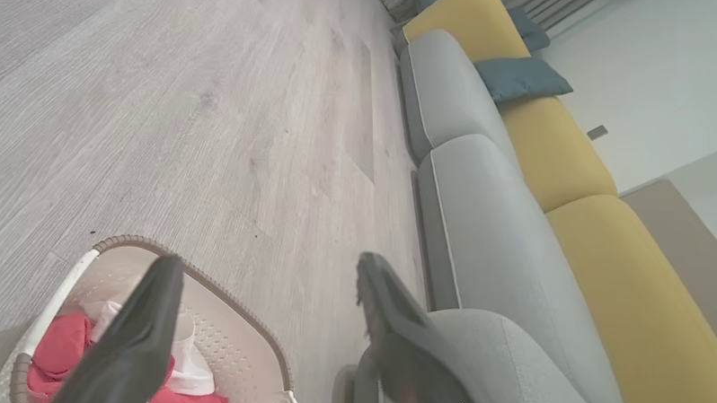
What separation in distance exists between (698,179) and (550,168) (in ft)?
2.668

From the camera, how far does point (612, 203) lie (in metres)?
2.152

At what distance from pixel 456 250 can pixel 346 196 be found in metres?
0.442

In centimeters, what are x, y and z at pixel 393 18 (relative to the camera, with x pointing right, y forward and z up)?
(28.2, 385.1, 156.1)

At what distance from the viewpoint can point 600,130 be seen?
2.948m

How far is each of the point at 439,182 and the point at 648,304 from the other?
0.838 m

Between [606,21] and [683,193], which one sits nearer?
[683,193]

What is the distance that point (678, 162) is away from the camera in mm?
2519

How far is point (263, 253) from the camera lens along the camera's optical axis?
2.836 ft

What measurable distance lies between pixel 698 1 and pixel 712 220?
1.728 metres

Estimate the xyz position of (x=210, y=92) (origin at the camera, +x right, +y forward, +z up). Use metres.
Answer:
(-0.342, 0.978, 0.254)

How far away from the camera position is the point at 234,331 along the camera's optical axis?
21.21 inches

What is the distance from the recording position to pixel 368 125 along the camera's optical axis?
1.880 meters

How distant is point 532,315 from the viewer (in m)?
1.221

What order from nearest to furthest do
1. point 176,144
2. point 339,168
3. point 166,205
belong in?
point 166,205, point 176,144, point 339,168

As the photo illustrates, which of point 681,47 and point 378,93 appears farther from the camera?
point 681,47

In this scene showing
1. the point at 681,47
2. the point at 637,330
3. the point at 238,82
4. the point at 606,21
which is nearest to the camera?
the point at 238,82

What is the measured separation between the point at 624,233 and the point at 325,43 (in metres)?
1.483

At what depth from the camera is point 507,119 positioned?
290.5cm

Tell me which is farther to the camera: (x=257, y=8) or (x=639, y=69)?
(x=639, y=69)

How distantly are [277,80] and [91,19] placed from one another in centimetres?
61.7

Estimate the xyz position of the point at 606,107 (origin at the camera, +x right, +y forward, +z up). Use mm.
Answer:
(1567, 3086, 604)

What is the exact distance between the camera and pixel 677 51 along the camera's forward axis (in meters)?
3.092
